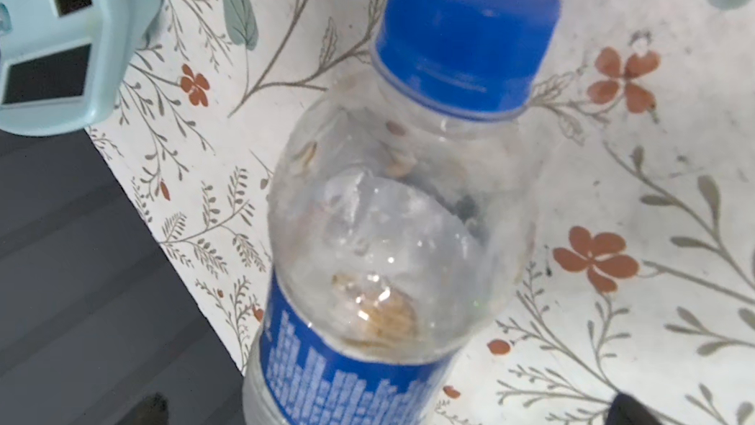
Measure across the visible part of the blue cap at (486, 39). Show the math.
True span ~ 2.7 cm
Opposite edges: (387, 3), (541, 59)
Apparent span = sqrt((541 - 387)**2 + (59 - 3)**2) = 164 px
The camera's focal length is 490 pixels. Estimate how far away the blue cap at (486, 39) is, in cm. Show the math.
Depth = focal length * true span / apparent span = 490 * 2.7 / 164 = 8.1 cm
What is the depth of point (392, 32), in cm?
8.3
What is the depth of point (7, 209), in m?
0.310
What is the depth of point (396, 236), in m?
0.092
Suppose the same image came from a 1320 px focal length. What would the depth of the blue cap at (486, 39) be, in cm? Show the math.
Depth = focal length * true span / apparent span = 1320 * 2.7 / 164 = 21.7 cm
